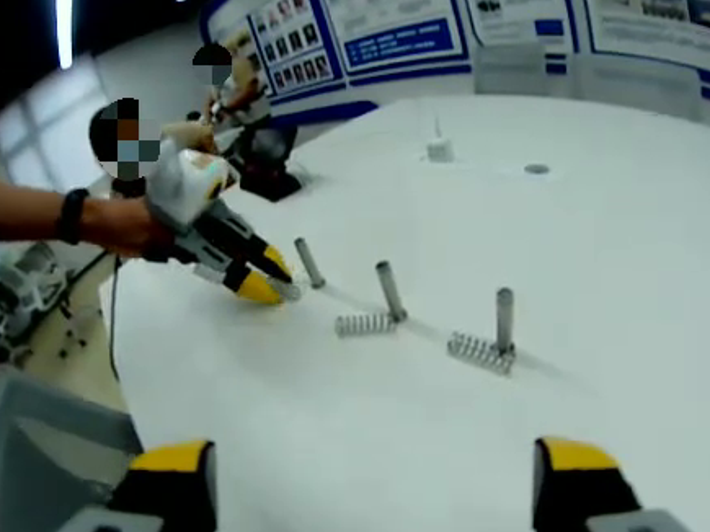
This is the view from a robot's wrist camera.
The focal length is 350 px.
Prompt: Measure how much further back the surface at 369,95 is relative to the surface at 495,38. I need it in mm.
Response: About 1014 mm

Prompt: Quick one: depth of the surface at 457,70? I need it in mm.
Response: About 2037 mm

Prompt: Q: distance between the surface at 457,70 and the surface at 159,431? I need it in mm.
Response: About 2500 mm

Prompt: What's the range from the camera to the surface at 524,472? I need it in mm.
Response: About 157 mm

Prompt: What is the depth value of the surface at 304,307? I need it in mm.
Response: About 348 mm

